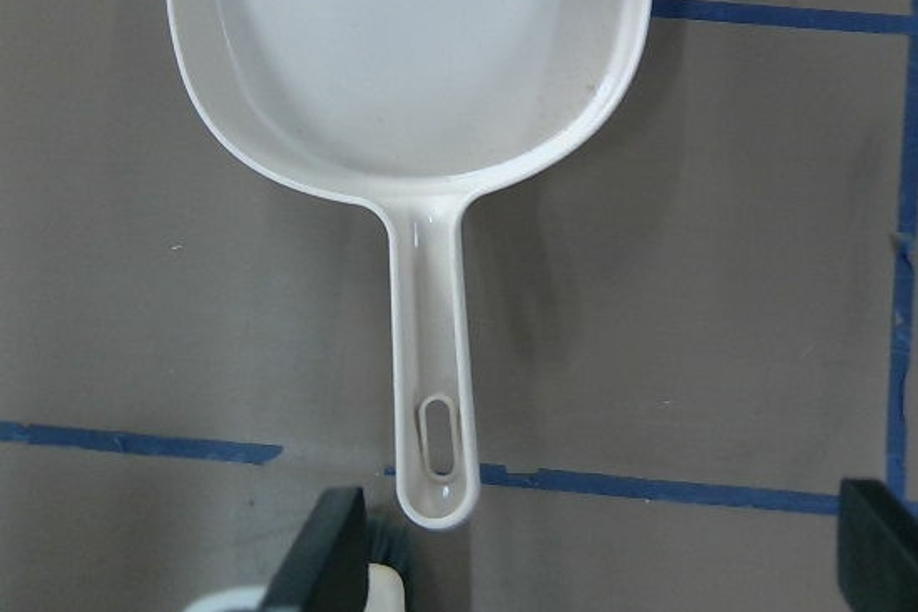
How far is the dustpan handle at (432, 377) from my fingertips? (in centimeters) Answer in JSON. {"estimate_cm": 16.8}
